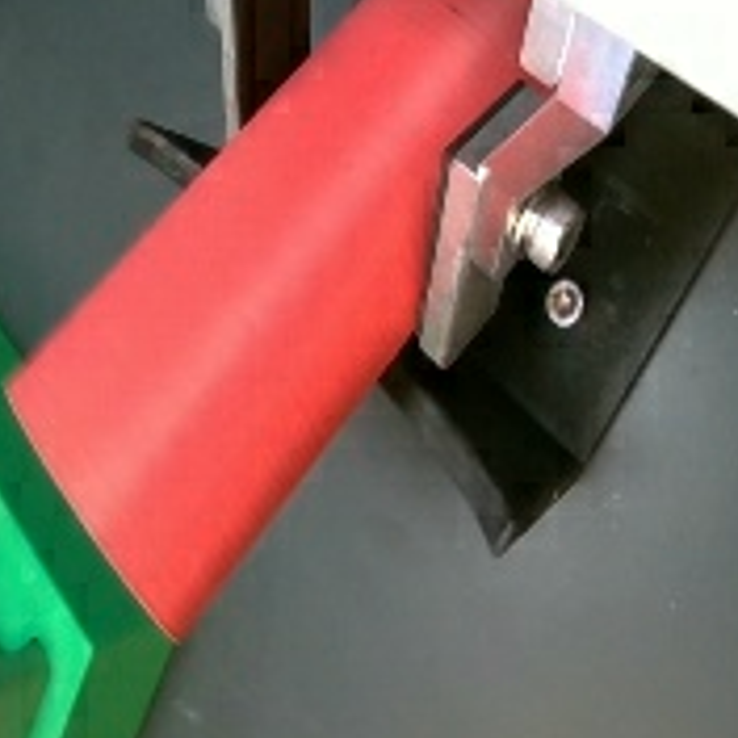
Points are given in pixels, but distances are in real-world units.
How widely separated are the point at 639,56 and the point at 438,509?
12.9 centimetres

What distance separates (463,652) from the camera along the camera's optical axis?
0.675 ft

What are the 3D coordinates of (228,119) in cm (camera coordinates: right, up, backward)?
(-3.5, 4.7, -16.2)

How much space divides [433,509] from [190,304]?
115 mm

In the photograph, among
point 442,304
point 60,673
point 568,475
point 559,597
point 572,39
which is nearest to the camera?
point 572,39

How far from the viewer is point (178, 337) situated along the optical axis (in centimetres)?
11.4

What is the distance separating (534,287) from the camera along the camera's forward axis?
0.611 ft

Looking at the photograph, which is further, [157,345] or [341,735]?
[341,735]

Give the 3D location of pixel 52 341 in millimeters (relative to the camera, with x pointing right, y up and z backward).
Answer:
(-62, 4, -124)

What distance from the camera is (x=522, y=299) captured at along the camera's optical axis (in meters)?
0.188

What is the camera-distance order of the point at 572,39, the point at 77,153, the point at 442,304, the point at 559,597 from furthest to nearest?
1. the point at 77,153
2. the point at 559,597
3. the point at 442,304
4. the point at 572,39

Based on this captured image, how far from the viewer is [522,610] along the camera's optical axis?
0.648 ft

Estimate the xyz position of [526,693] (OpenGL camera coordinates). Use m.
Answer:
(0.046, -0.071, -0.197)

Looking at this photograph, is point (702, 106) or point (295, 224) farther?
point (702, 106)

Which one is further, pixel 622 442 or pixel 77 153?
pixel 77 153

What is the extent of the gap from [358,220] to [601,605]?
0.378 feet

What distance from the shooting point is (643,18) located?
70mm

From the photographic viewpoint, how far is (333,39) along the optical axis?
0.147 meters

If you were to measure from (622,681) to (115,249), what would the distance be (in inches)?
8.80

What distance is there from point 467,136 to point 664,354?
9.2 centimetres

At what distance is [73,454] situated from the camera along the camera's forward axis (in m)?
0.110

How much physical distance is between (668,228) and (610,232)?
14mm

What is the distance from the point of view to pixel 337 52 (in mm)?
140
